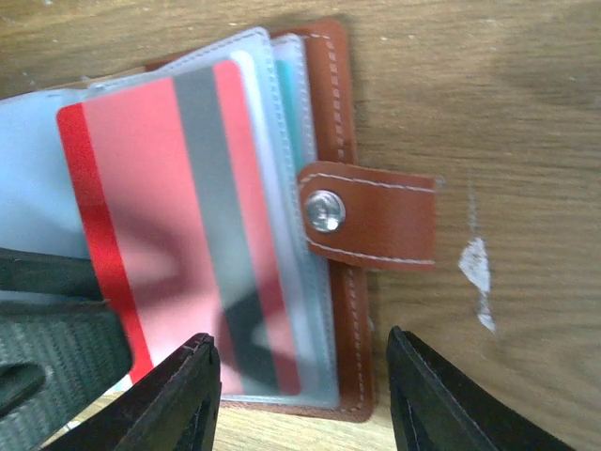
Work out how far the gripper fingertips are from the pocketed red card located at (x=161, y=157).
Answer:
6.2 centimeters
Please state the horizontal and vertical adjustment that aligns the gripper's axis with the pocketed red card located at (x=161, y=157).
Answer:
left: 3.6 centimeters / up: 4.7 centimeters
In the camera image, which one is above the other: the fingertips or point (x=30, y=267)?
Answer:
point (x=30, y=267)
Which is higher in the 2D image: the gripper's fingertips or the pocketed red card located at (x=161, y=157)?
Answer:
the pocketed red card located at (x=161, y=157)
